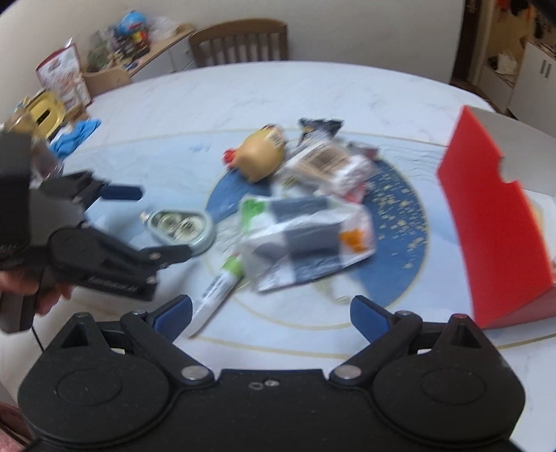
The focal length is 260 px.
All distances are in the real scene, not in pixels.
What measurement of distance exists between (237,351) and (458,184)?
28.7 centimetres

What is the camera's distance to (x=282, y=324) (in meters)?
0.213

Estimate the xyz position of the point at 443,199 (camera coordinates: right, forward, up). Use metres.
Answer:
(0.210, 0.266, 0.046)

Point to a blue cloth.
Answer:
(75, 134)

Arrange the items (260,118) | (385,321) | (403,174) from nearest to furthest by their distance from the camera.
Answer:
(385,321), (403,174), (260,118)

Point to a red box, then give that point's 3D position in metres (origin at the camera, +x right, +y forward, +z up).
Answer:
(493, 226), at (0.197, 0.169, 0.010)

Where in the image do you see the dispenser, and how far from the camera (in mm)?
(181,226), 263 mm

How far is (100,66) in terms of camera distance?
0.664 meters

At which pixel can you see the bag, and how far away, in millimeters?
(309, 240), 208 millimeters

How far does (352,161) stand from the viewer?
0.780 feet

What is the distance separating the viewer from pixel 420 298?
8.24 inches

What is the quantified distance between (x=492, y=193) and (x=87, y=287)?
337 millimetres

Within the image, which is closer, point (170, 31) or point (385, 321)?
point (385, 321)

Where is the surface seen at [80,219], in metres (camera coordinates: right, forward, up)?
(-0.156, 0.168, 0.015)

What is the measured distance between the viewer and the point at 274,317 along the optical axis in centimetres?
21.6

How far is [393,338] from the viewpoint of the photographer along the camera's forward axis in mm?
72

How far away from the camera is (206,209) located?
290 millimetres

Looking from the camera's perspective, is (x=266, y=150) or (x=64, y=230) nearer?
(x=64, y=230)

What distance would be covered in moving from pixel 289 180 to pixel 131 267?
20.3 centimetres

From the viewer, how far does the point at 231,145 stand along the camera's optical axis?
0.351 metres

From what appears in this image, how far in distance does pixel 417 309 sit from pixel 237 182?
24.3 cm
